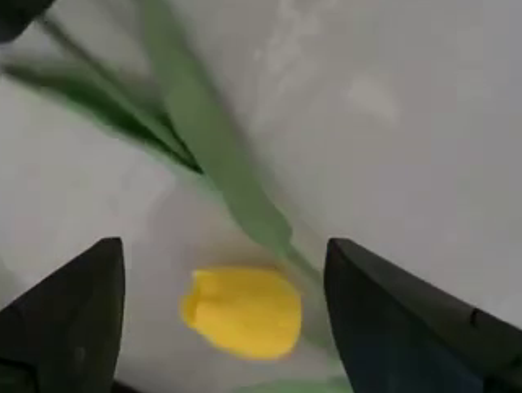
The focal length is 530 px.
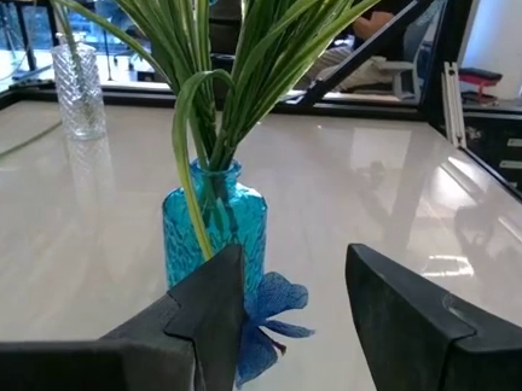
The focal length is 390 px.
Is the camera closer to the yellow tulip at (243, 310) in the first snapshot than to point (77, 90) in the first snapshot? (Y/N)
N.
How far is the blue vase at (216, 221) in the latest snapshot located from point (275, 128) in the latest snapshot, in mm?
432mm.
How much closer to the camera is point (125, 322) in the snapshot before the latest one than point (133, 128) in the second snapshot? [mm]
338mm.
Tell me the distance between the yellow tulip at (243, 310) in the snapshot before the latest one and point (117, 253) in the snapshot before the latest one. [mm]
125mm.
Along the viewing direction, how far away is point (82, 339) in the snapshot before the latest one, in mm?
73mm.
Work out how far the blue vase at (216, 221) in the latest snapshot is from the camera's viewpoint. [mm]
228mm.
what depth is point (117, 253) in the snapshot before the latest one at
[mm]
94mm.
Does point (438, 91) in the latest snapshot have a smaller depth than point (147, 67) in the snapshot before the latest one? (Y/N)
N.
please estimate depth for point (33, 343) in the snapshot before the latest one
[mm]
61mm.
